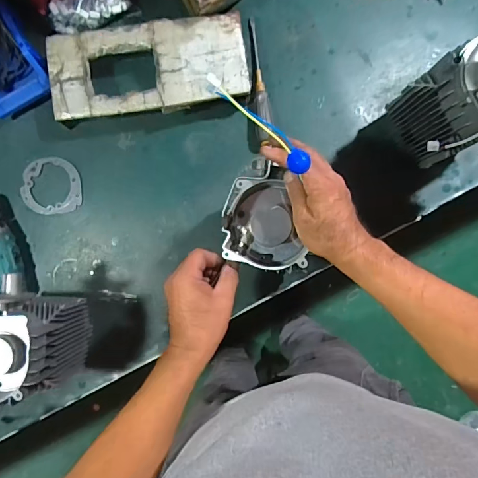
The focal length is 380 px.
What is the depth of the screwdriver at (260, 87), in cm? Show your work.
Opposite edges: (253, 20), (265, 144)
True size parallel to the image plane ≈ 21.4 cm
Size in pixels = √((265 − 253)² + (144 − 20)²) = 125 px
Distance from the camera = focal length × true size ÷ size in pixels = 380 × 21.4 ÷ 125 = 65.1 cm
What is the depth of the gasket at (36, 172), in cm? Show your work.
Opposite edges: (19, 190), (82, 190)
True size parallel to the image plane ≈ 11.2 cm
Size in pixels = 82 − 19 = 63 px
Distance from the camera = focal length × true size ÷ size in pixels = 380 × 11.2 ÷ 63 = 67.6 cm
